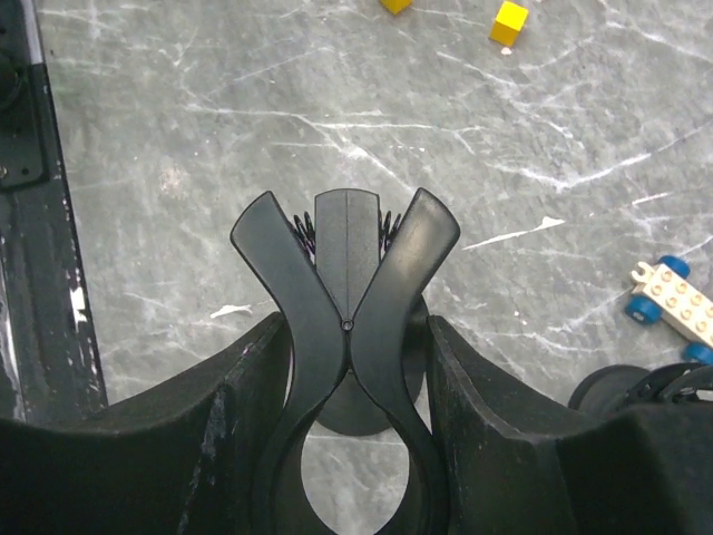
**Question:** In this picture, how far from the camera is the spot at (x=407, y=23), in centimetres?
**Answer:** 47.4 cm from the camera.

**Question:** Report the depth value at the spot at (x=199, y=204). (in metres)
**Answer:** Close to 0.443 m.

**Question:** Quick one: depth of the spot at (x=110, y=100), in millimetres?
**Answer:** 459 mm from the camera.

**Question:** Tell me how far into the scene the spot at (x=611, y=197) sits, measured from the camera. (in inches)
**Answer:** It's roughly 17.6 in from the lens.

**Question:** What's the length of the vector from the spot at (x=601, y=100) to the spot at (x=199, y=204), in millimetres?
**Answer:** roughly 397 mm

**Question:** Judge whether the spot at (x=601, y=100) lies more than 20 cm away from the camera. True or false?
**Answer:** True.

